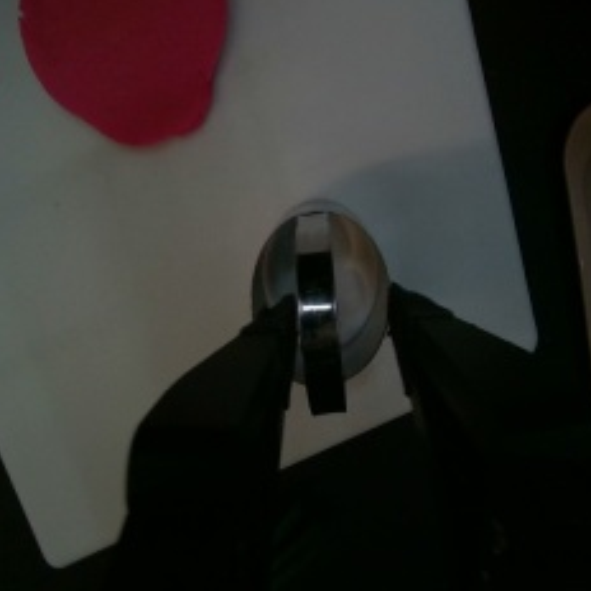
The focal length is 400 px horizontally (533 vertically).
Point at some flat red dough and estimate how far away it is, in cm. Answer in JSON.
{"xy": [118, 36], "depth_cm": 17.0}
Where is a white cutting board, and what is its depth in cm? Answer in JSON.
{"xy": [380, 92], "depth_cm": 17.9}
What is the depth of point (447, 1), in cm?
17.3
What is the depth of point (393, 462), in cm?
20.2
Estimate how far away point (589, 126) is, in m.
0.176
